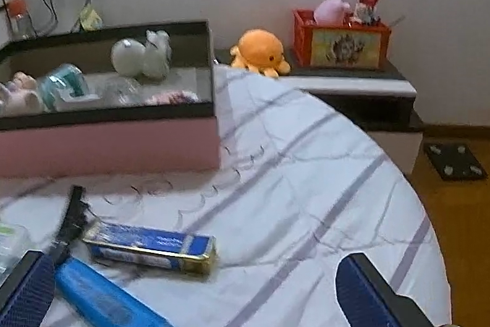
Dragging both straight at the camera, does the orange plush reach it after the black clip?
yes
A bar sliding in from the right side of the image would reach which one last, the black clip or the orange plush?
the black clip
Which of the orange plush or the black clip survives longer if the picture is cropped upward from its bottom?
the orange plush
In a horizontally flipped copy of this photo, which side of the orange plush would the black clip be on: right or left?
right
